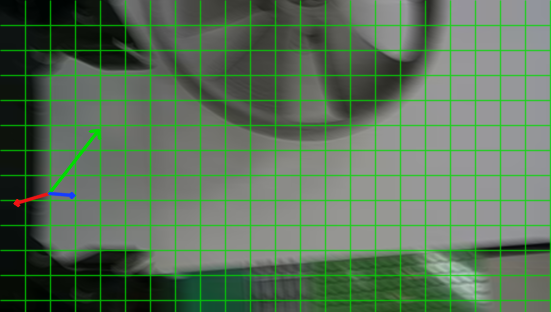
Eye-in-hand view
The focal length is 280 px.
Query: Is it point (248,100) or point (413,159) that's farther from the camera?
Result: Point (413,159)
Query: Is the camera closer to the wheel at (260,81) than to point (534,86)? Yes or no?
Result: Yes
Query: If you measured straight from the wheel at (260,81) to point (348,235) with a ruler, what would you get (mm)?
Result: ~222 millimetres
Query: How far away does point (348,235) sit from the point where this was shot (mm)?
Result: ~358 millimetres
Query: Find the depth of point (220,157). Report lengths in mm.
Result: ~362 millimetres
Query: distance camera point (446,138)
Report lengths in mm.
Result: ~363 millimetres
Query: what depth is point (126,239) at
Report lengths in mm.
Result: ~359 millimetres
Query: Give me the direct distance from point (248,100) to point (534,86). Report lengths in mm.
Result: ~381 millimetres
